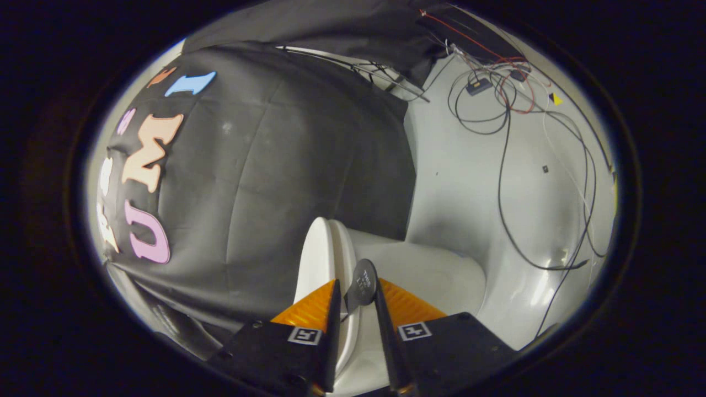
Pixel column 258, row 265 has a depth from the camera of 0.497 meters.
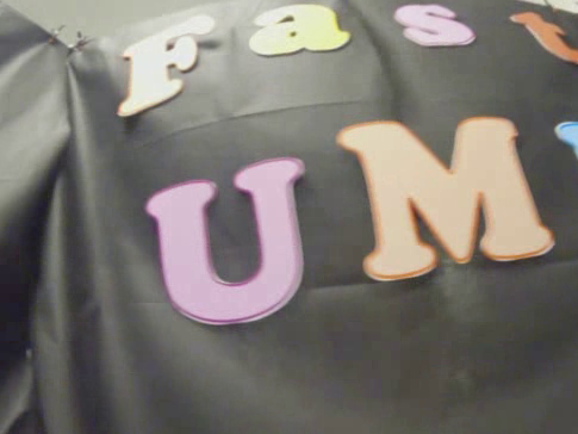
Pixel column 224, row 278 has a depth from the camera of 0.637 meters.
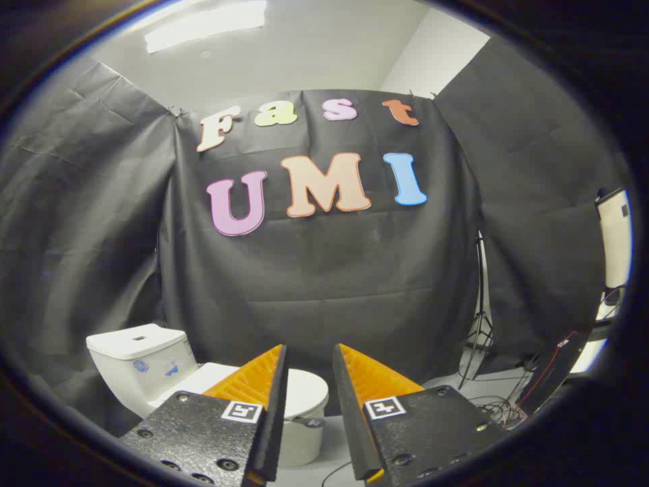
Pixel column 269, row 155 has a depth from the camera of 0.925 meters.
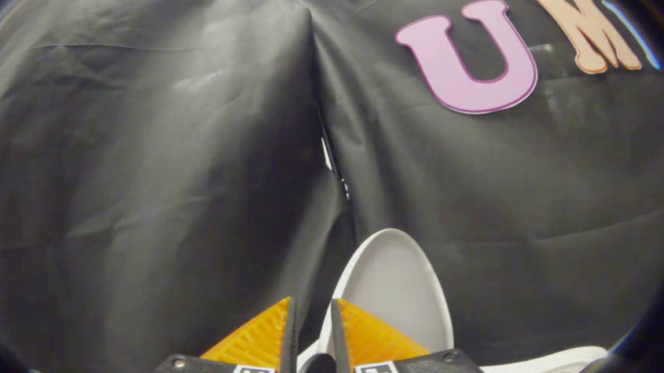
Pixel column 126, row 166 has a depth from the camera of 0.325 meters.
